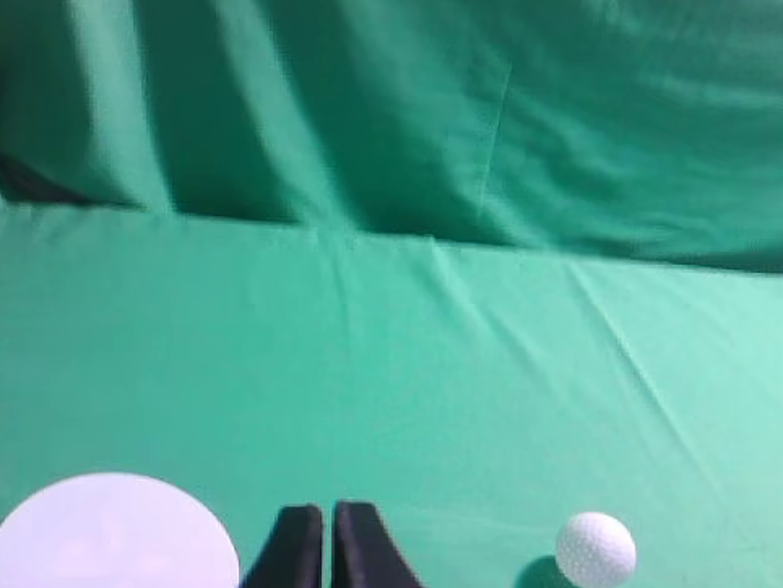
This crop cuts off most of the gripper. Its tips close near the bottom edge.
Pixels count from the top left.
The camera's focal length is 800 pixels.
Input: how far till the fingertips are even with the ball at (595, 543)
Use millimeters.
Output: 250 mm
Input: To point the jaws dead-on at the white round plate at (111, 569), how much should they move horizontally and vertically in the gripper frame (millimeters)?
Output: 105 mm to the left / 165 mm down
Input: From the jaws, how far left or right is the ball at (595, 543) (millimeters)?
Output: 138 mm to the right
Input: Quick check: fingertips to the white round plate, along the approach axis, how far (millimeters)?
Output: 225 mm
